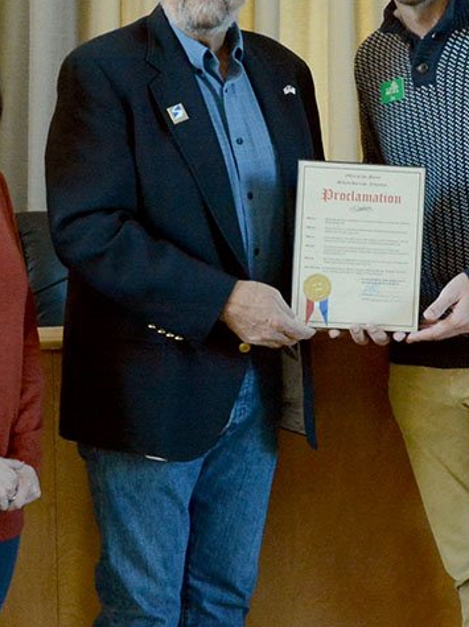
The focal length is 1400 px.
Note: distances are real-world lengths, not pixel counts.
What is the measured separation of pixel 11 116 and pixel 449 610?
2.48 meters

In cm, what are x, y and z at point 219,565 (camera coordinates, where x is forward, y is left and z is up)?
(239, 2, -43)

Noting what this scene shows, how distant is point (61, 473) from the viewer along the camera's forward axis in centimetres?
253

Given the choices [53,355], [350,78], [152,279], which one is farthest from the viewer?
[350,78]

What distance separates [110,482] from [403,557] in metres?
0.70

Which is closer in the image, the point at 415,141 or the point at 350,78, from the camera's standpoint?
the point at 415,141

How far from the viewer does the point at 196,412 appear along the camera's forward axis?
2229 mm

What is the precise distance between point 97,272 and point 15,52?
2.53m

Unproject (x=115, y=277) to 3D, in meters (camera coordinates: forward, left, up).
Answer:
(2.14, 0.18, 0.05)

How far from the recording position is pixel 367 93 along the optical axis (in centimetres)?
244

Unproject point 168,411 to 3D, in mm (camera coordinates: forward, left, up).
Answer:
(2213, 105, -155)

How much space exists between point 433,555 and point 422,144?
2.75ft

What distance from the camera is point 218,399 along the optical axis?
224 centimetres

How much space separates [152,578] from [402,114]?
875 mm

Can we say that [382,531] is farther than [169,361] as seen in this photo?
Yes

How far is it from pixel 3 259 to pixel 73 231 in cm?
12

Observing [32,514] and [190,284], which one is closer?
[190,284]

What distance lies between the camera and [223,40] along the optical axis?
2340 mm

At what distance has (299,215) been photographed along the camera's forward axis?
7.33 ft

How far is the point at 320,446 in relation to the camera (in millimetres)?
2638

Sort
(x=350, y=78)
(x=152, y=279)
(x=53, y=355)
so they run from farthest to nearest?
(x=350, y=78), (x=53, y=355), (x=152, y=279)

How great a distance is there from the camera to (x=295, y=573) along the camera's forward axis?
267 cm

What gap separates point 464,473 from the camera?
95.4 inches
